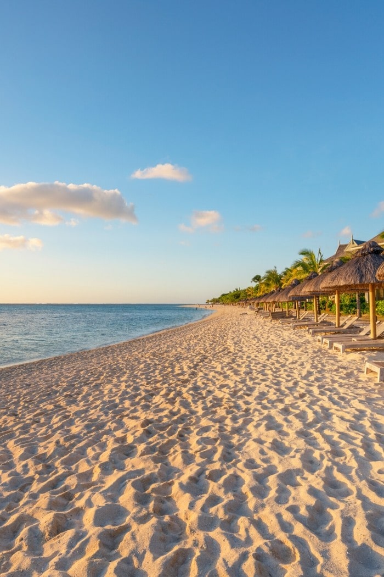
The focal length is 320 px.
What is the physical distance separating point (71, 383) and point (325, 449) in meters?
5.91

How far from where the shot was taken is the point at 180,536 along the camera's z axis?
2.18 m

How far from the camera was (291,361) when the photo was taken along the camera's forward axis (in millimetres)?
7688

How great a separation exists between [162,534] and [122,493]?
658mm

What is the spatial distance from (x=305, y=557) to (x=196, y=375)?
514cm

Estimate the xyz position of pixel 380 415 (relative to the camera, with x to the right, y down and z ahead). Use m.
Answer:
(2.38, 1.60, 4.07)

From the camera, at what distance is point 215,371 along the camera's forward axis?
727cm

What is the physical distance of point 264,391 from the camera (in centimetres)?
539

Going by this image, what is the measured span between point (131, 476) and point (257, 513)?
1.21m

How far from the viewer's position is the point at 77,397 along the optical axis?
6121 mm

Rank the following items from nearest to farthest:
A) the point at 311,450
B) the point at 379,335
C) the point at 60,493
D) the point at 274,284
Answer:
1. the point at 60,493
2. the point at 311,450
3. the point at 379,335
4. the point at 274,284

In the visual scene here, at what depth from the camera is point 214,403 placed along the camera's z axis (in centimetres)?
501

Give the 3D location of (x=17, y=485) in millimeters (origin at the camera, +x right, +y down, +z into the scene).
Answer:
(-1609, 1812, 2971)

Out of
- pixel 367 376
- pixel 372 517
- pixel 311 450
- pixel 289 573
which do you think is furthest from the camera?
pixel 367 376

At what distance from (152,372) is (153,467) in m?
4.70

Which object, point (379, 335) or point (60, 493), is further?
point (379, 335)

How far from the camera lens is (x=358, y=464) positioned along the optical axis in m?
2.95

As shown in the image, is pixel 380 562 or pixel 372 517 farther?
pixel 372 517

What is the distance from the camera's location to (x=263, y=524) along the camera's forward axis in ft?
7.38

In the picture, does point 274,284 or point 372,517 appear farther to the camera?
point 274,284

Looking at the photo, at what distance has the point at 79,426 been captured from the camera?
4434 mm

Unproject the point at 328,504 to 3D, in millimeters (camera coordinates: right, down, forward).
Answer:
(1034, 1630, 2436)

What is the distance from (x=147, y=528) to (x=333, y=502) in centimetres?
140
